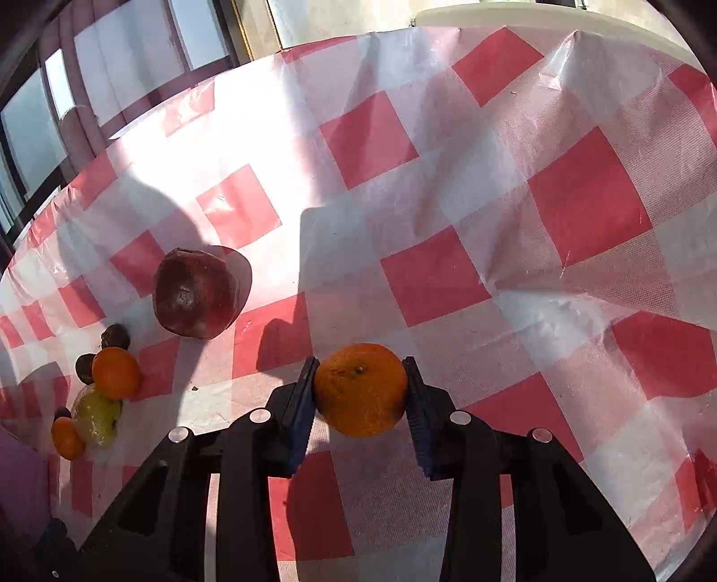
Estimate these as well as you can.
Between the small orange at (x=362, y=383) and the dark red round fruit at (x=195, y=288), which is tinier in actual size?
The small orange.
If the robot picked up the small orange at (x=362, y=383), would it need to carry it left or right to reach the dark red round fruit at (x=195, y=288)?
Left.
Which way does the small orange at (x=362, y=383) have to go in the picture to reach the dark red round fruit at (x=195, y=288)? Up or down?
Up.
